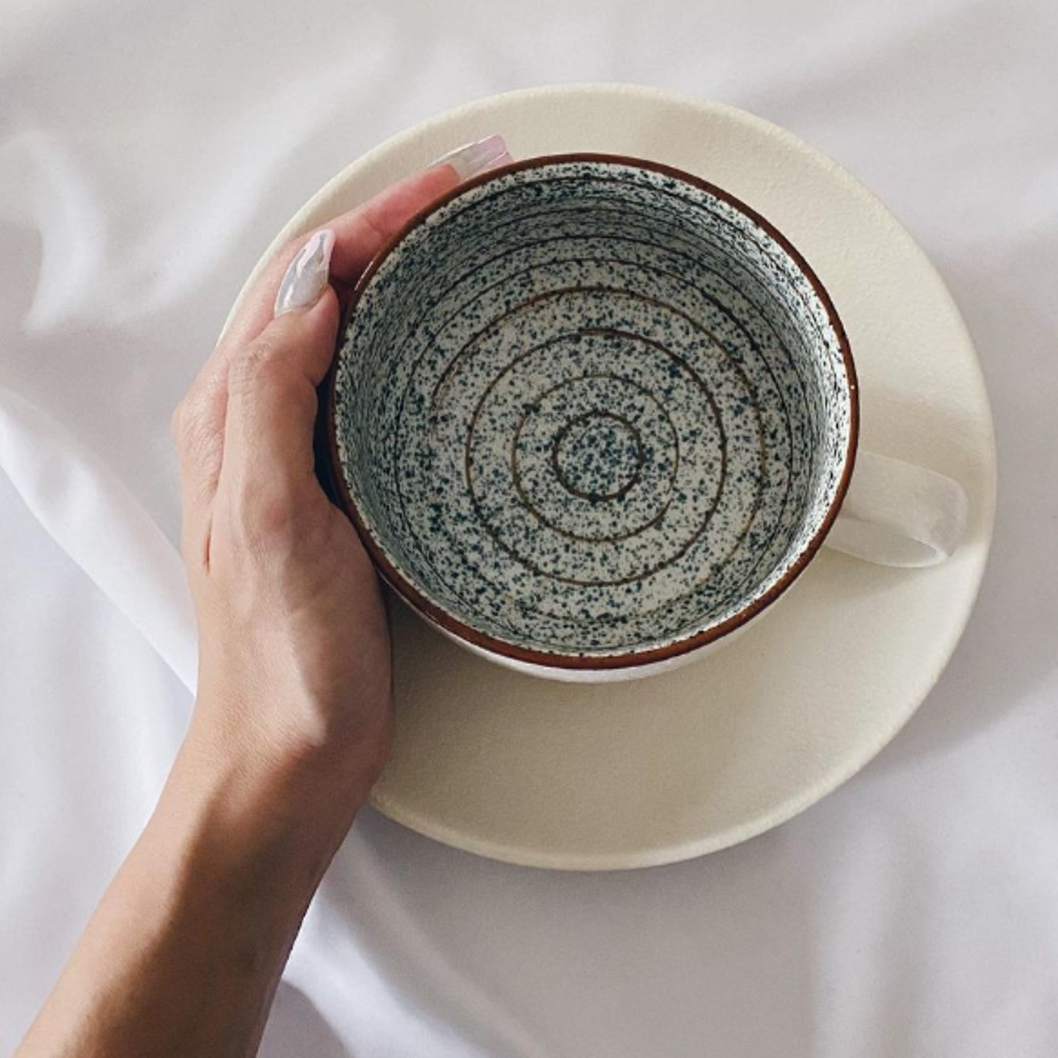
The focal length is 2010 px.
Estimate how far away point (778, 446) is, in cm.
38.7
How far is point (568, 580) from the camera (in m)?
0.385
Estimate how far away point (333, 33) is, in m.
0.427
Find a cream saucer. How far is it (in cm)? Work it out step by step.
Position in the image: (809, 637)
Edges: (635, 866), (793, 140)
Apparent size = √((793 − 635)² + (866 − 140)²) = 743 px
Real size ≈ 13.9 cm
Distance = focal length × real size / apparent size = 2010 × 13.9 / 743 = 37.6 cm
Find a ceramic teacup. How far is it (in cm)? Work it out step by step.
Position in the image: (604, 422)
Edges: (342, 340), (958, 526)
Apparent size = √((958 − 342)² + (526 − 340)²) = 643 px
Real size ≈ 12.3 cm
Distance = focal length × real size / apparent size = 2010 × 12.3 / 643 = 38.4 cm
